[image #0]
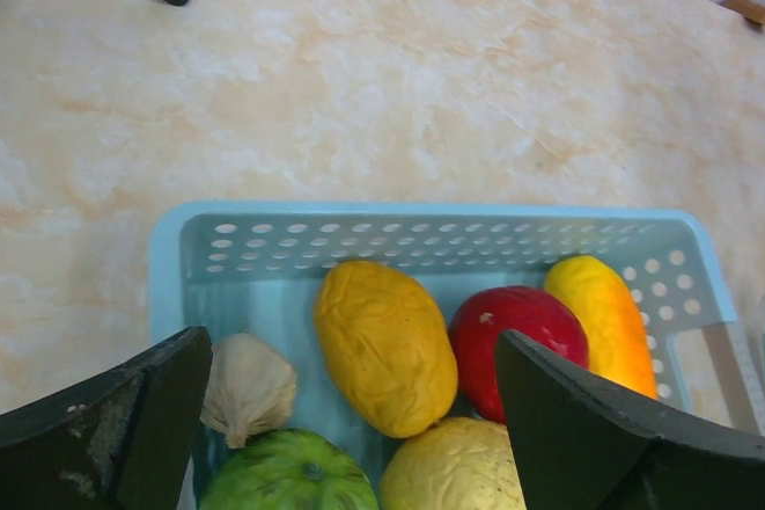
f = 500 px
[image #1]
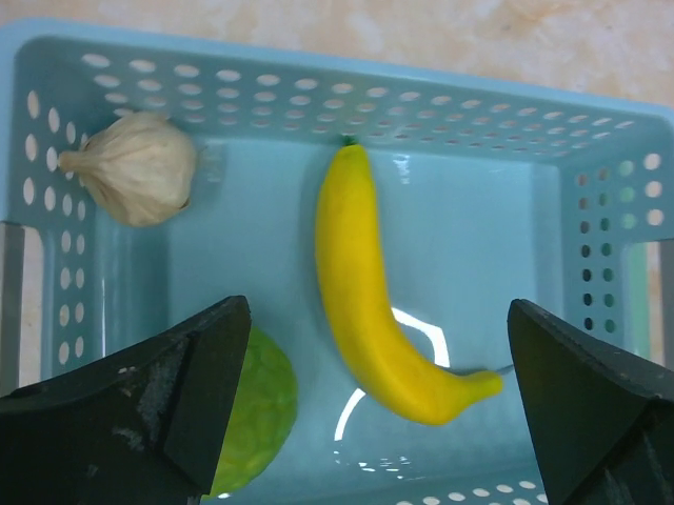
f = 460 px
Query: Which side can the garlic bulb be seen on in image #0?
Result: left
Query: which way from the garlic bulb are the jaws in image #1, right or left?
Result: right
